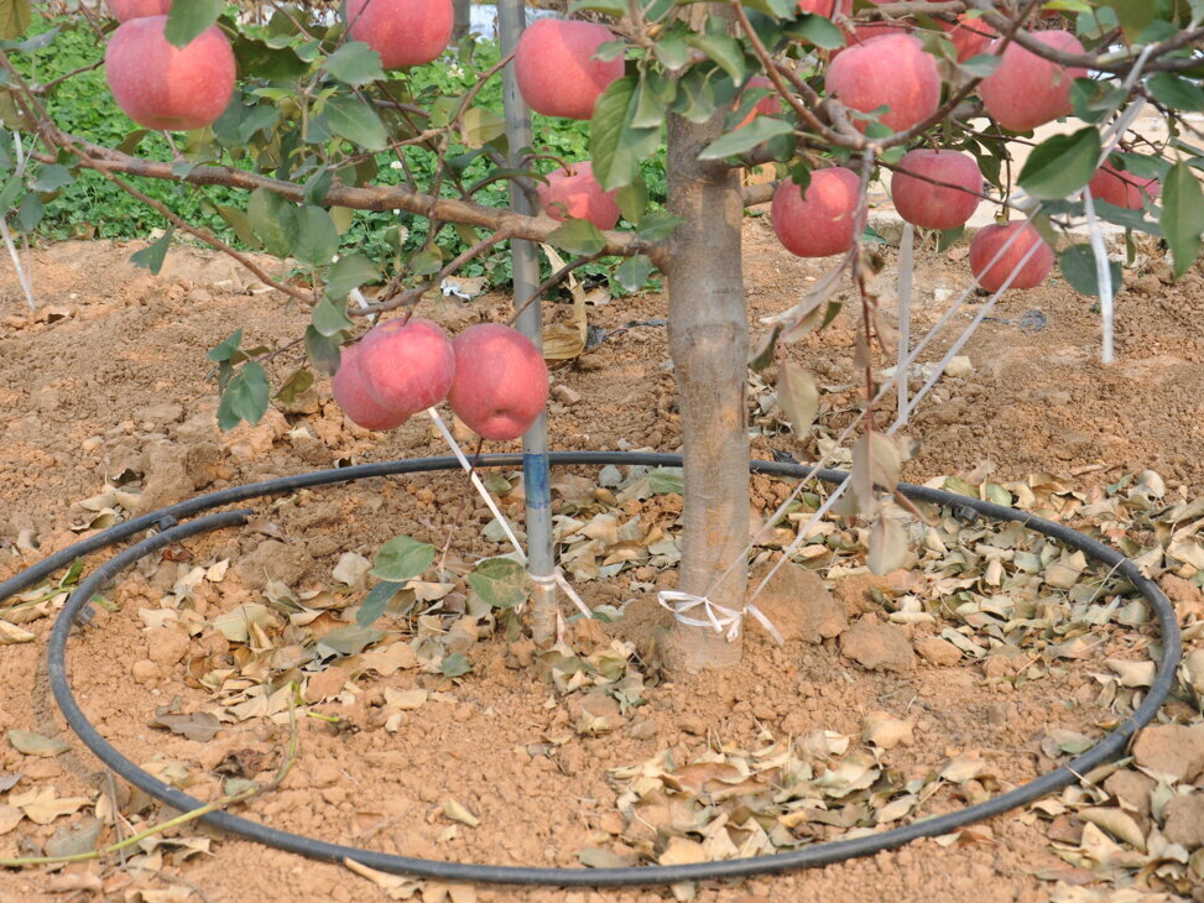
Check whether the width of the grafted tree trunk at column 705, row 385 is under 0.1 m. Yep
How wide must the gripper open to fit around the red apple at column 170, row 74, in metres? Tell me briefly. Approximately 0.08 m.
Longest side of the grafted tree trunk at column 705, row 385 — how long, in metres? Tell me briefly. It comes to about 0.39 m.
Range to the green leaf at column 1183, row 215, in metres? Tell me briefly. About 1.08 m.
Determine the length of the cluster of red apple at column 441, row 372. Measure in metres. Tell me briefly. Maybe 0.15 m.
